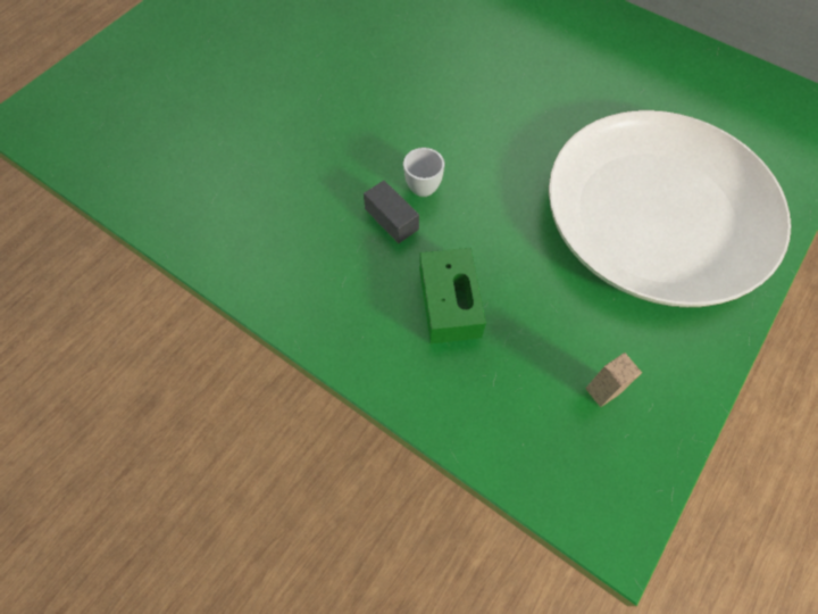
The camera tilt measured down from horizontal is 64°.
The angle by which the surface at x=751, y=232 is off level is 22°.
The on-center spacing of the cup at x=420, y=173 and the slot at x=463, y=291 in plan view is 6.6 inches.
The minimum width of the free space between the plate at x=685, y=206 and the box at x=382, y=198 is 5.9 inches.
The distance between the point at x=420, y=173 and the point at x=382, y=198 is 3.0 inches.
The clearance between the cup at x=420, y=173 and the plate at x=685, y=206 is 4.8 inches.
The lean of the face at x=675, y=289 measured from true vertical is 70°.
